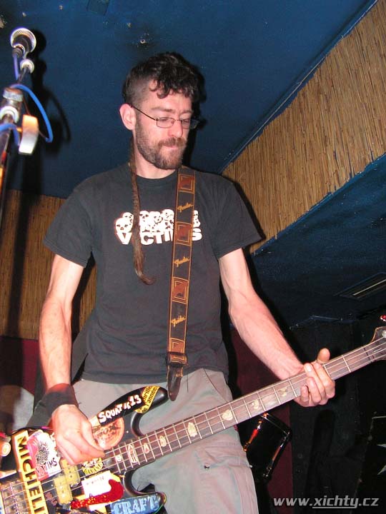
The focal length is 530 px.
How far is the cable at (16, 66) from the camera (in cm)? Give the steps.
Opposite edges: (15, 52), (17, 80)
Actual span ≈ 5.3 cm
Span in the image = √((17 - 15)² + (80 - 52)²) = 28 px
Distance = focal length · actual span / span in the image = 530 · 5.3 / 28 = 100.3 cm
